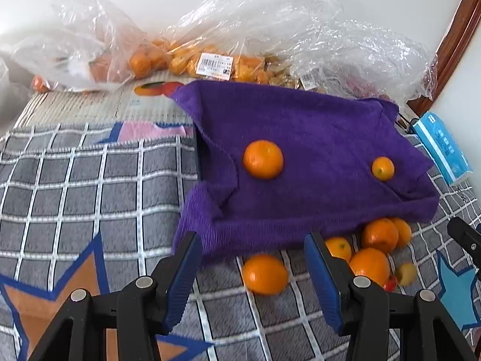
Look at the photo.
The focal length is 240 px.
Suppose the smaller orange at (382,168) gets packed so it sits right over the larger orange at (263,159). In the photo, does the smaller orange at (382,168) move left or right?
Left.
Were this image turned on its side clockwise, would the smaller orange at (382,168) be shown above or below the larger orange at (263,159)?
Below.
